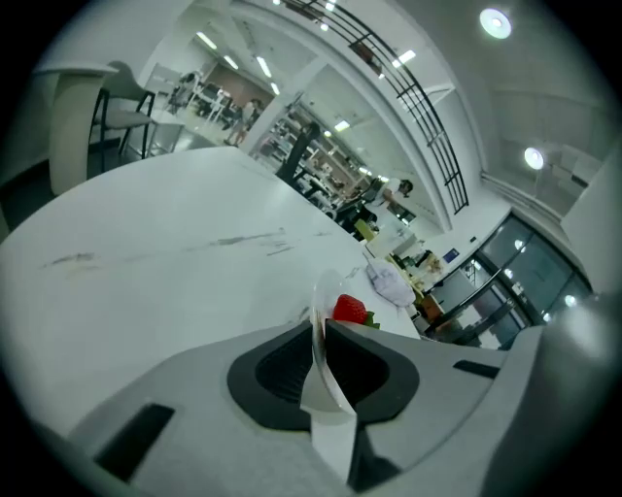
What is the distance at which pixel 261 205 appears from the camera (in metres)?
0.275

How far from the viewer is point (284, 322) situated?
0.453 ft

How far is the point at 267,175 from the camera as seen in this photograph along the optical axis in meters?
0.427

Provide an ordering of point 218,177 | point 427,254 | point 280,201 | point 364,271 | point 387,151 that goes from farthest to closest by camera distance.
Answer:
point 427,254
point 387,151
point 364,271
point 280,201
point 218,177

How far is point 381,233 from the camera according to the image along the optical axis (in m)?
0.554

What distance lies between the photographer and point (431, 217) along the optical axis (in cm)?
439.5

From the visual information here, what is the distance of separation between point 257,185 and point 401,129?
3.609 meters

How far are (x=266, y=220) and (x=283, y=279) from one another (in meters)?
0.119

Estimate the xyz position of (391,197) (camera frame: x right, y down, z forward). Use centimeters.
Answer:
(113.5, -77.9, 201.1)

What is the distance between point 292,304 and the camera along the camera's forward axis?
16.3 cm

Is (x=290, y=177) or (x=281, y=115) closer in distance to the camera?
(x=290, y=177)

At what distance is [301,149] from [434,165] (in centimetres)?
346.9

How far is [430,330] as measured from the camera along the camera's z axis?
3499mm

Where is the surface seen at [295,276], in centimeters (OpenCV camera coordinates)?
(-2.8, 3.8, 20.4)

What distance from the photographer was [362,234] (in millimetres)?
1988

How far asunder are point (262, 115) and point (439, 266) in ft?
18.963

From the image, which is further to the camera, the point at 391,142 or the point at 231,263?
the point at 391,142

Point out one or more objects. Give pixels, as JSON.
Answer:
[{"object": "strawberry", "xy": [349, 310]}]
